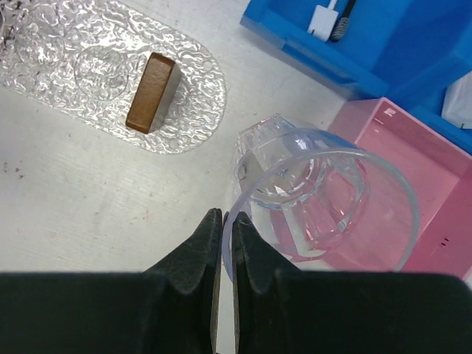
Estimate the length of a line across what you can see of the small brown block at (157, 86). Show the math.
Real size ~ 5.7 cm
Endpoints: (140, 132), (168, 58)
Size in pixels = sqrt((168 - 140)**2 + (132 - 58)**2) = 79 px
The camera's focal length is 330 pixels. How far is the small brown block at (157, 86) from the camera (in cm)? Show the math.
Depth = focal length * real size / size in pixels = 330 * 5.7 / 79 = 23.8 cm
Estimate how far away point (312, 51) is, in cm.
27.4
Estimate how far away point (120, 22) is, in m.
0.304
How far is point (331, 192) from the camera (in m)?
0.196
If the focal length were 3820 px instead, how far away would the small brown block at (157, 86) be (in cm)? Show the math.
Depth = focal length * real size / size in pixels = 3820 * 5.7 / 79 = 275.6 cm
